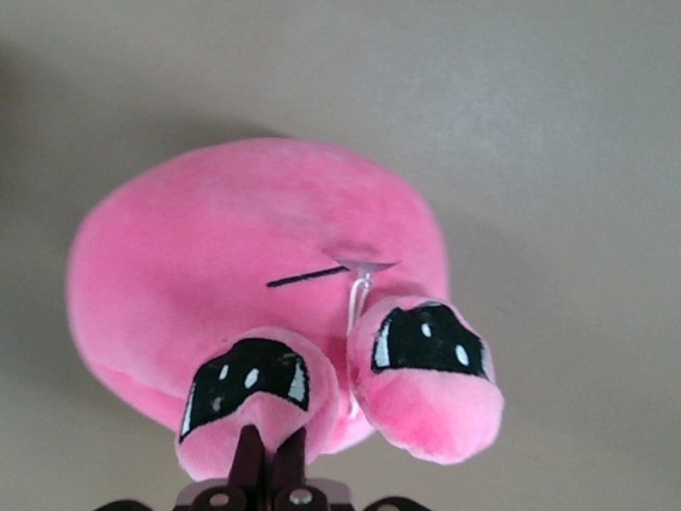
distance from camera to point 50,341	0.441 metres.
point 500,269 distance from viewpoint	0.426 metres.
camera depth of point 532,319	0.437 metres.
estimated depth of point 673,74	0.389 metres.
